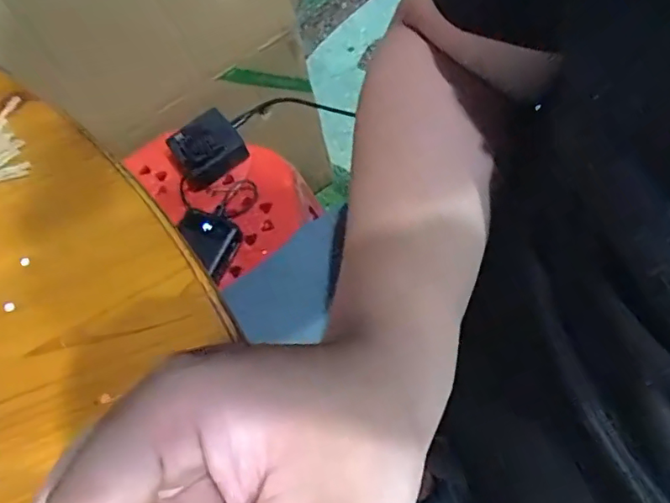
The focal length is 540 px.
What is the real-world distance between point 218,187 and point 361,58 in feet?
2.548

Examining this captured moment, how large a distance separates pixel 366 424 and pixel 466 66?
8.52 inches

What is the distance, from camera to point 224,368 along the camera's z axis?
0.166 metres

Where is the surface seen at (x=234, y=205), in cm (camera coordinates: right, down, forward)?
(-12.1, -5.5, 65.0)

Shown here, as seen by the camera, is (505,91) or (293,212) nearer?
(505,91)

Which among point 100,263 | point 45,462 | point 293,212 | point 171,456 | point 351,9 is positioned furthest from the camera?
point 351,9

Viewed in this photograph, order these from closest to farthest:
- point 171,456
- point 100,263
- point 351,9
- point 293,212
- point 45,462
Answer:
point 171,456 → point 45,462 → point 100,263 → point 293,212 → point 351,9

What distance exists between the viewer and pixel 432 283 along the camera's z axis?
23.1 cm

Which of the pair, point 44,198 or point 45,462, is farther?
point 44,198

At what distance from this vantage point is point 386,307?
22.8cm

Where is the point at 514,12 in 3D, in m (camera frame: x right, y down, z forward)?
(0.092, -0.123, 0.276)

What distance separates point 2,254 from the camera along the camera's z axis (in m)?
0.327

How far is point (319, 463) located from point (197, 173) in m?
0.548

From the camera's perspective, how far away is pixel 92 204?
0.339 meters

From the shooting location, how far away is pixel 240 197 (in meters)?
0.652

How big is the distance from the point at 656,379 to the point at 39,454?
29.3 cm

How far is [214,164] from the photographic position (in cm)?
65.7

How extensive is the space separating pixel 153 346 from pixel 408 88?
205mm

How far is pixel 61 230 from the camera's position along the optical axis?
33.3cm

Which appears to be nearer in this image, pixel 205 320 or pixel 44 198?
pixel 205 320

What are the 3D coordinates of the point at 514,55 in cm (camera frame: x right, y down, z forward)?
(9.5, -10.4, 28.6)

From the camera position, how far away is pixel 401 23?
0.335 metres

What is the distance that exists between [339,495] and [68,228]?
10.18 inches
